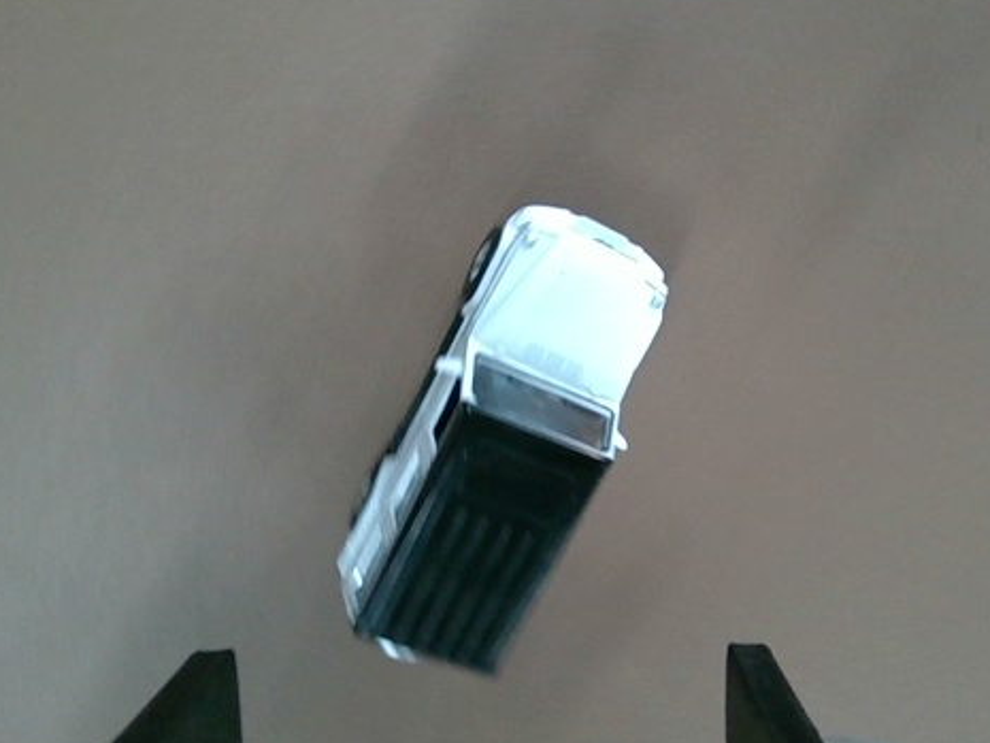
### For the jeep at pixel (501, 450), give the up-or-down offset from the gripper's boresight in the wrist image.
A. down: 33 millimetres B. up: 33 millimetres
B

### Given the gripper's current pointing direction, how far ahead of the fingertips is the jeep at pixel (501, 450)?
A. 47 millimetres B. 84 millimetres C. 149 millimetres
A

